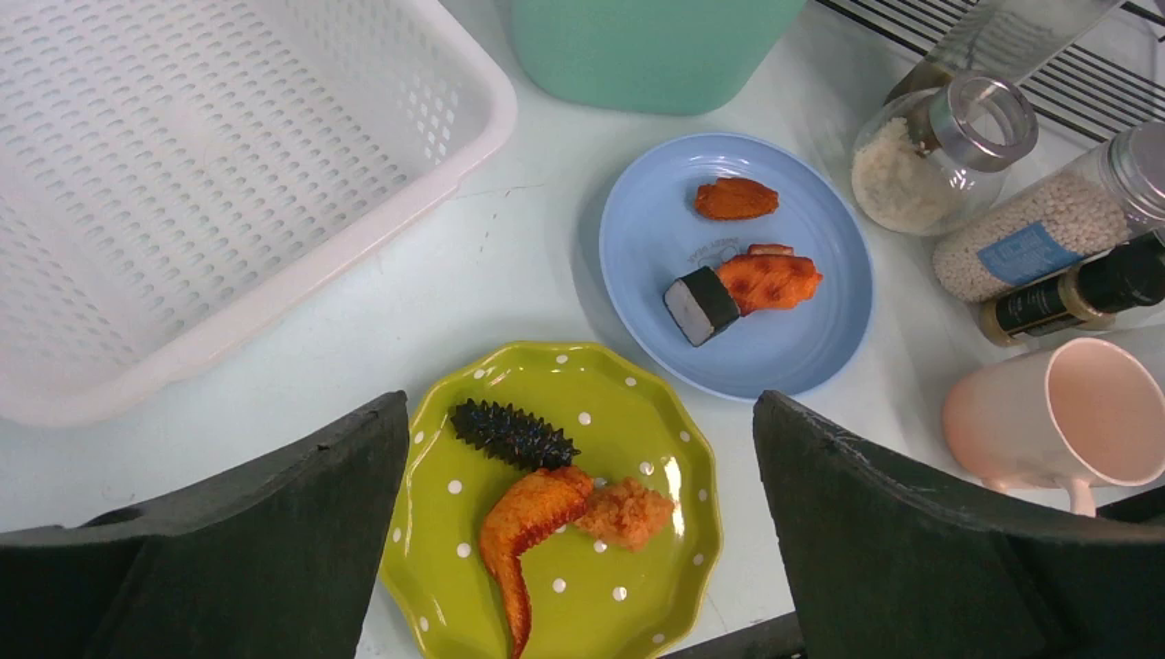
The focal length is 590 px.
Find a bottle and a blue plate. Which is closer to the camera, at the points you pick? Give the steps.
Bottle: pixel (1110, 284), depth ≈ 36.8 cm
Blue plate: pixel (782, 350), depth ≈ 40.7 cm
Compare the depths: 36.8 < 40.7
Answer: bottle
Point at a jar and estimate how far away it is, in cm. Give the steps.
Pixel: (1090, 206)
Edges: (1042, 180), (1077, 261)
Apparent size = √((1077 - 1042)² + (261 - 180)²) = 88 px
Real size ≈ 5.6 cm
Depth = focal length · real size / apparent size = 590 · 5.6 / 88 = 37.5 cm
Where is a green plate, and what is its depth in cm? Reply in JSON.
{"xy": [624, 607], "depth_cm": 33.3}
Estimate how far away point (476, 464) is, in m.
0.340
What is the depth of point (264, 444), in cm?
32.9
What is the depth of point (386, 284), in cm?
37.0
